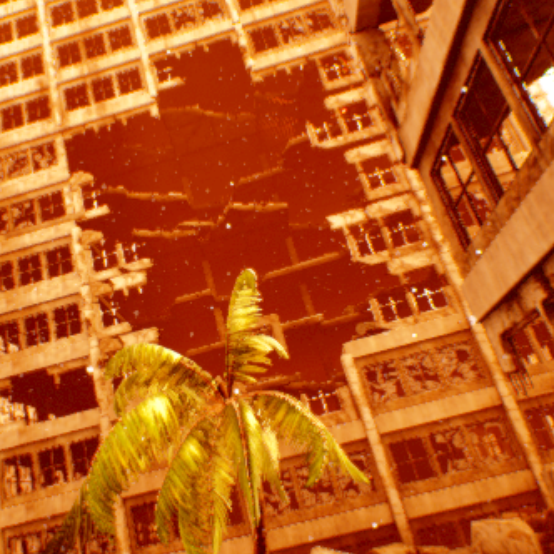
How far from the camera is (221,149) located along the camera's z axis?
1262 inches

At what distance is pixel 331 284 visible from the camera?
104ft

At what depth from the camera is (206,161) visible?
3258cm

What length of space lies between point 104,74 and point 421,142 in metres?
23.1

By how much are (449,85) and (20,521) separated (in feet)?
67.9

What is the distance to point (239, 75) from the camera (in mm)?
31486

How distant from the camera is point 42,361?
2169 centimetres

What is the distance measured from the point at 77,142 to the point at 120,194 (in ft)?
13.0

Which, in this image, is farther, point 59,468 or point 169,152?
point 169,152

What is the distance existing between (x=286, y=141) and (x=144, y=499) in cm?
2229

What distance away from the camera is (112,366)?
9066 millimetres

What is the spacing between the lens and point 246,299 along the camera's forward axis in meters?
10.5

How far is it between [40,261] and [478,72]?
23.5 m

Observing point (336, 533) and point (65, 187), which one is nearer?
point (336, 533)

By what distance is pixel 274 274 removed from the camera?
2846 centimetres

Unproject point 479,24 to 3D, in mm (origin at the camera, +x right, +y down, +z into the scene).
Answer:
(2342, -2985, 6957)

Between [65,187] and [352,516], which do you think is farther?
[65,187]

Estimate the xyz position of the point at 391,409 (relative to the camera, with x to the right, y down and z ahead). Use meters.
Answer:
(4.16, 5.07, 20.63)

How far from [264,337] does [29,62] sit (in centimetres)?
2586

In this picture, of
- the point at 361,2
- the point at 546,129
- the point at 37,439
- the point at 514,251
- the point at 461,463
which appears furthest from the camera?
the point at 461,463

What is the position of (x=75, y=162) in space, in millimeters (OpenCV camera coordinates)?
(-11398, -6362, 29132)

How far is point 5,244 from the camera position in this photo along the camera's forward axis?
78.6 ft

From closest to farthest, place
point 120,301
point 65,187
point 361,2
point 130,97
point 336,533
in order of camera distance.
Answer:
point 361,2 < point 336,533 < point 65,187 < point 130,97 < point 120,301
